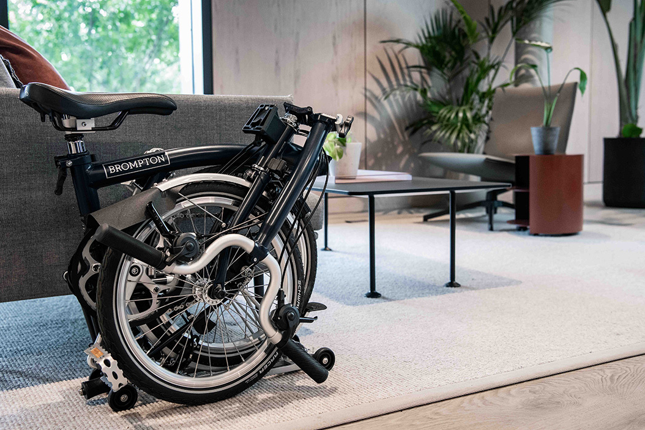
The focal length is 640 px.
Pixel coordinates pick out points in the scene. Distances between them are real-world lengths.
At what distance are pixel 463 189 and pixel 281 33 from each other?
2.77 meters

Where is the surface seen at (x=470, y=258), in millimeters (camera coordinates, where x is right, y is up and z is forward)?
(713, -209, 3065)

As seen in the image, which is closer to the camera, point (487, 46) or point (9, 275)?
point (9, 275)

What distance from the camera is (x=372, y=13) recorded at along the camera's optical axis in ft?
16.5

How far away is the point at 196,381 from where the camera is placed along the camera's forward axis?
133 centimetres

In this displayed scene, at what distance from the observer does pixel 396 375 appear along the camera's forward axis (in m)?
1.52

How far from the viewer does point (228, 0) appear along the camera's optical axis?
4480 millimetres

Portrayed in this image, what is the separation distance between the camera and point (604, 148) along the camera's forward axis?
521 centimetres

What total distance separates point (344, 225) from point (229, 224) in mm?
3084

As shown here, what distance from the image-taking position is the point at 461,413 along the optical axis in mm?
1308

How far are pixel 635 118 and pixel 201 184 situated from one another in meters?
4.70

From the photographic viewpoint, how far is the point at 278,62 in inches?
185

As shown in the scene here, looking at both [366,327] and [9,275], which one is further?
[366,327]

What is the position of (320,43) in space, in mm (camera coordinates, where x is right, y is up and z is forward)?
(-12, 1313, 4836)

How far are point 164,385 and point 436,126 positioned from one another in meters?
3.89

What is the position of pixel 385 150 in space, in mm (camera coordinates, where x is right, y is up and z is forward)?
(517, 524, 5175)

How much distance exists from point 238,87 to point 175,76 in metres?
0.53

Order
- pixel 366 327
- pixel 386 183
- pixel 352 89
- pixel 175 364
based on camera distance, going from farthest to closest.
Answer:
pixel 352 89, pixel 386 183, pixel 366 327, pixel 175 364

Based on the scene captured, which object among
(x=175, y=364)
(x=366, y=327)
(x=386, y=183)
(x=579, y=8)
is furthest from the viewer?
(x=579, y=8)

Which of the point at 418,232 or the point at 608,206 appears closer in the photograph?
the point at 418,232

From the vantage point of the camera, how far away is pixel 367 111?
508cm

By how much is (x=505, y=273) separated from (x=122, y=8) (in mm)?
3379

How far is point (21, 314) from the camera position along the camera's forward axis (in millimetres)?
2139
